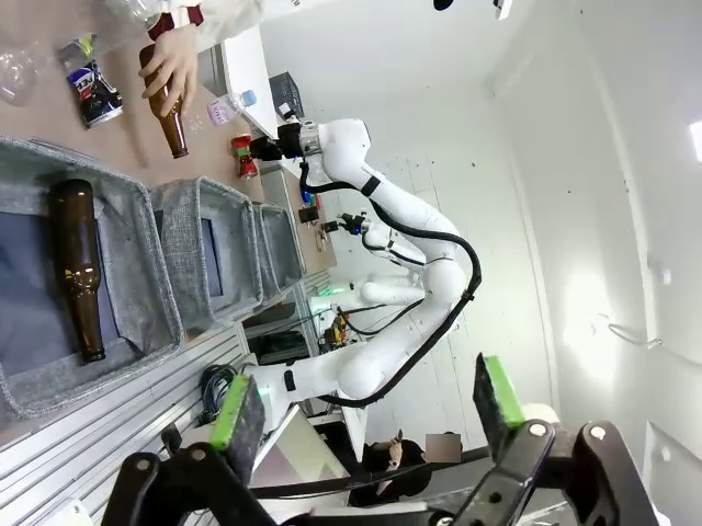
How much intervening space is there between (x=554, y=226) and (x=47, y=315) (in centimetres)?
335.7

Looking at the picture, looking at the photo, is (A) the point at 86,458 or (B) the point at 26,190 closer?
(B) the point at 26,190

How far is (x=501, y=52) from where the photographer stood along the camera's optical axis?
2682 millimetres

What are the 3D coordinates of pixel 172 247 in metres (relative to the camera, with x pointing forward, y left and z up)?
(0.524, 0.251, 0.031)

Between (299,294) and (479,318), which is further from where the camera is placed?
(479,318)

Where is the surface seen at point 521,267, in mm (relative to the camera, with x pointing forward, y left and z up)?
(3465, -1580, 11)

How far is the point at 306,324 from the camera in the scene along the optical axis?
2.191 m

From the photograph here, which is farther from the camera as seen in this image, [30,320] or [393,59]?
[393,59]

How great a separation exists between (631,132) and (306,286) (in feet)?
6.912

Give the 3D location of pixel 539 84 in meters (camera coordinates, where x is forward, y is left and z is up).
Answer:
(2.521, -1.402, 1.373)

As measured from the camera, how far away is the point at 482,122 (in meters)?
3.289

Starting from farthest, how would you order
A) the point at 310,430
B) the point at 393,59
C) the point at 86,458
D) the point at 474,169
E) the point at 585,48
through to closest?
the point at 474,169, the point at 393,59, the point at 585,48, the point at 310,430, the point at 86,458

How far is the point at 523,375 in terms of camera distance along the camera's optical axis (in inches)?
143.41

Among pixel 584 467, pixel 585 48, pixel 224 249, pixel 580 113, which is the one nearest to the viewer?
pixel 584 467

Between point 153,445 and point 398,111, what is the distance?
328.0 centimetres

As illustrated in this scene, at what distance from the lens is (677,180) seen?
149.5 centimetres

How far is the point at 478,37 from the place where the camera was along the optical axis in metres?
2.479

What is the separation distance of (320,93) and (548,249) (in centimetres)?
235.5

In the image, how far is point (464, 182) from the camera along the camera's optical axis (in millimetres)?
3379

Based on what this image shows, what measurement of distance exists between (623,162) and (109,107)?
2451 mm

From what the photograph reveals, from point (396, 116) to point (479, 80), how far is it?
0.845 m

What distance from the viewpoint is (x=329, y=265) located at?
9.686 feet

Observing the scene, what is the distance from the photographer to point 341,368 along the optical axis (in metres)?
1.013
